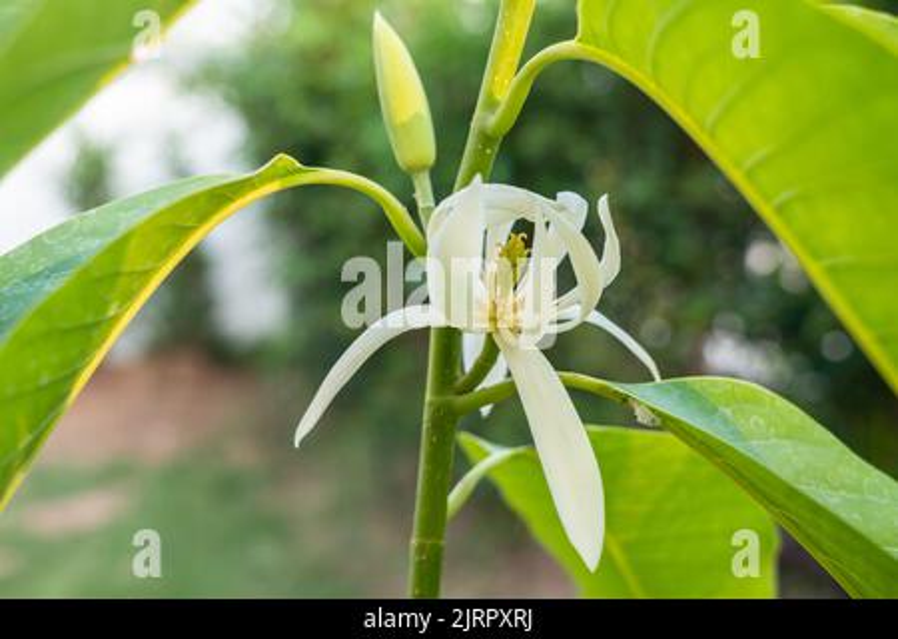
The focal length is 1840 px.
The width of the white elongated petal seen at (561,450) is 8 millimetres.
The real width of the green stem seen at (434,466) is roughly 5 millimetres.
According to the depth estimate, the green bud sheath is 316 millimetres from the camera.
